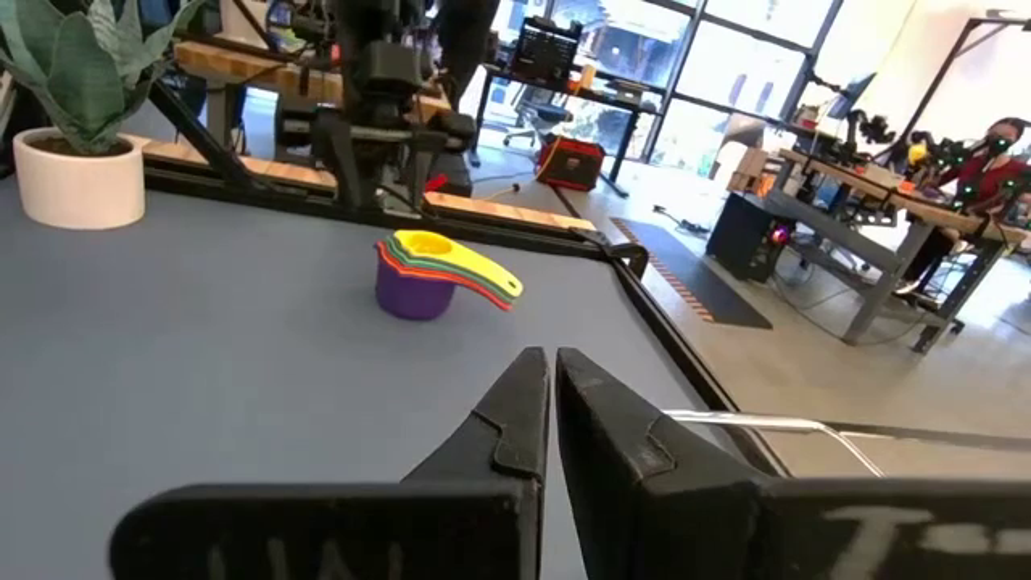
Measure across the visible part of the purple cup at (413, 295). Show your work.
Real span ≈ 7.2 cm
Edges: (377, 282), (446, 307)
Span in pixels = √((446 - 377)² + (307 - 282)²) = 73 px
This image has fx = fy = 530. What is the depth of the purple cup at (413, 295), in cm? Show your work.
Depth = focal length · real span / span in pixels = 530 · 7.2 / 73 = 52.3 cm
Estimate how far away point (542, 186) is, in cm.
413.1
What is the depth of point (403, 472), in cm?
35.2
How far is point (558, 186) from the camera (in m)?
4.211
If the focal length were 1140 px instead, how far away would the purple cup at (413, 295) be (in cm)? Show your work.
Depth = focal length · real span / span in pixels = 1140 · 7.2 / 73 = 112.4 cm
